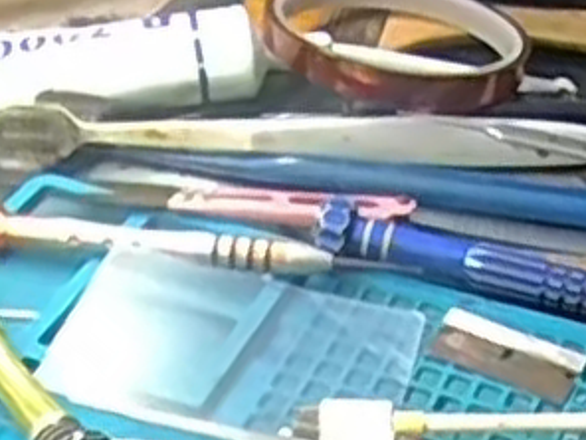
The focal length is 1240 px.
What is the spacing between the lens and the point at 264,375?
30.9cm

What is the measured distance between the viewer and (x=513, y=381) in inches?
12.15

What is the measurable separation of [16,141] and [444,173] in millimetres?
124

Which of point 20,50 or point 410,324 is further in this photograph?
point 20,50

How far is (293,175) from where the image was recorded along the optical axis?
0.372 metres

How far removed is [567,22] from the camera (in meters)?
0.435

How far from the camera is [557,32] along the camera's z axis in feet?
1.422

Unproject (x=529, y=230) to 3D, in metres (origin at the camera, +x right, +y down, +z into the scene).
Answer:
(0.069, 0.003, 0.358)

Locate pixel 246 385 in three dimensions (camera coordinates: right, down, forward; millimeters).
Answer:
(-11, 40, 305)

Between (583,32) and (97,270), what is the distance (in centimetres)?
19.6

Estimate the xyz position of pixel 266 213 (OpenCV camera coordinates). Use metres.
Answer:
(-0.007, -0.002, 0.354)

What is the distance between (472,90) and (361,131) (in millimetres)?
38

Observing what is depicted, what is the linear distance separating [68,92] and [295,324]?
11.8 cm

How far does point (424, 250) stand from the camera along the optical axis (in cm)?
33.0

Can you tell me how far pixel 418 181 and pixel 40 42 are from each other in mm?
129

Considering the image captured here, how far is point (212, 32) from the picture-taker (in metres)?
0.400

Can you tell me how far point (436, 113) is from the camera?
387mm

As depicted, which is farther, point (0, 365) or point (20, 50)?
point (20, 50)

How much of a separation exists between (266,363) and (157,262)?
43 millimetres

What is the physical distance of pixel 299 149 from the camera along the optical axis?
375 millimetres
